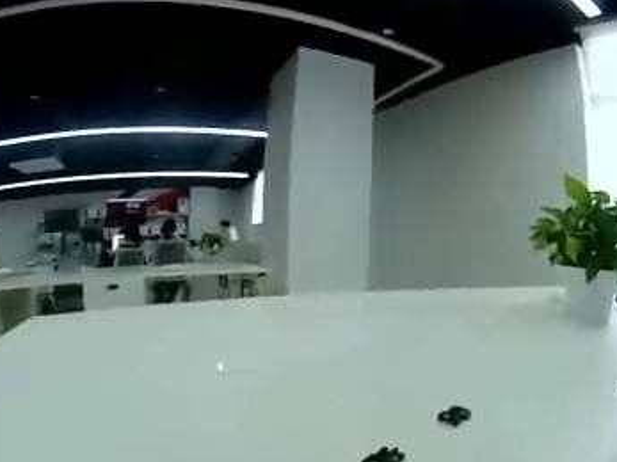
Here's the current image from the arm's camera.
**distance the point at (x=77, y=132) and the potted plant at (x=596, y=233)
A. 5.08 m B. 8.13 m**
A

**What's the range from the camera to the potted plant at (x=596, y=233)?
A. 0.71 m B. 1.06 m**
A

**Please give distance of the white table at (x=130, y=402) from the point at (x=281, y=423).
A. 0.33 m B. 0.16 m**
B

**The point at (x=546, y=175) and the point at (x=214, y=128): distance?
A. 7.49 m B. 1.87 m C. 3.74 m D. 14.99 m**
C

